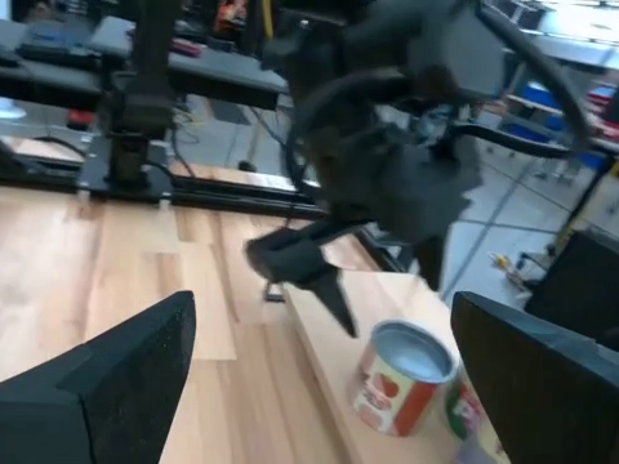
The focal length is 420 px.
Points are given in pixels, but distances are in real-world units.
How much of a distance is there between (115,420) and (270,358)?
0.35 meters

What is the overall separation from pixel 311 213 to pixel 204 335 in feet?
1.15

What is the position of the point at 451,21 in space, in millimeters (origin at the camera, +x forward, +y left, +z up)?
(202, -68, 101)

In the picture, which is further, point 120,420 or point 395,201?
point 395,201

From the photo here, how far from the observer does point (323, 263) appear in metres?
0.28

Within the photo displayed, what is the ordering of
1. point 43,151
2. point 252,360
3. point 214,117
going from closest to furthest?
point 252,360, point 43,151, point 214,117

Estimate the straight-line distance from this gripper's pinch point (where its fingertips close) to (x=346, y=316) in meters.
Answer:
0.21

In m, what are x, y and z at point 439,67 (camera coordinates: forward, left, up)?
(0.200, -0.061, 0.078)

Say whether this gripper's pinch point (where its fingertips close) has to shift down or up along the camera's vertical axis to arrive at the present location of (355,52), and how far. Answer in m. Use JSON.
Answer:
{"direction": "up", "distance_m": 0.117}

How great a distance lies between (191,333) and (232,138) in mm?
3437

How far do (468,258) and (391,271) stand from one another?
2465 mm

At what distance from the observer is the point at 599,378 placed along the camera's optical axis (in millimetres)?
64

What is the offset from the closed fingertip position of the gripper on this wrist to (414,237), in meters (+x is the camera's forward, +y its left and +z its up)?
(0.145, -0.057, 0.016)

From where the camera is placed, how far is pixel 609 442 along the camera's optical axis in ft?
0.21

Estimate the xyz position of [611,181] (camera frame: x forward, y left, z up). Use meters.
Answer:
(2.610, -1.841, 0.310)

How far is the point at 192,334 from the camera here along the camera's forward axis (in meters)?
0.10

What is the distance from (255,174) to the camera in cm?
81.4

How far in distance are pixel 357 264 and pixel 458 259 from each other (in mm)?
2364

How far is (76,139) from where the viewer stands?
70.5cm

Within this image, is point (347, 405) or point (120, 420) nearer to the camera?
point (120, 420)

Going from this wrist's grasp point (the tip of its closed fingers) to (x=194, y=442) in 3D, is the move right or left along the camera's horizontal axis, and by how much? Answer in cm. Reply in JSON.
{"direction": "left", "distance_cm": 9.2}

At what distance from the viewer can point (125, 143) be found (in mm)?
562

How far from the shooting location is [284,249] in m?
0.27

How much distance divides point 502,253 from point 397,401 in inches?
124.67

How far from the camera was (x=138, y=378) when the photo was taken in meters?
0.07

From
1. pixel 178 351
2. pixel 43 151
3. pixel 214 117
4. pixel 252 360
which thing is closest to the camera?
pixel 178 351

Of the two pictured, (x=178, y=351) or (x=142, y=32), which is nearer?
(x=178, y=351)
